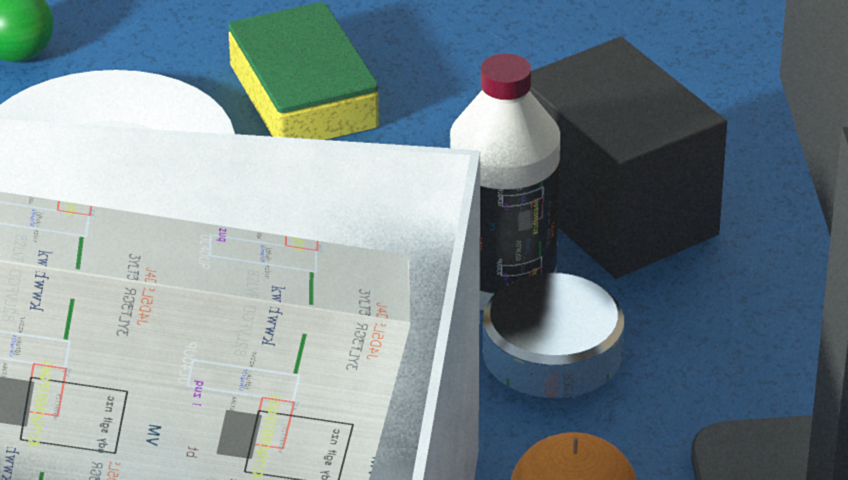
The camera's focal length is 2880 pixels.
Prompt: I want to know how far the can seen at column 553, row 336 is from the camera. [cm]
Response: 172

Prompt: For this image, determine the depth of the spot at pixel column 786, row 246. [cm]
Response: 184

Prompt: For this image, determine the depth of the sponge seen at column 304, row 73. [cm]
Response: 193

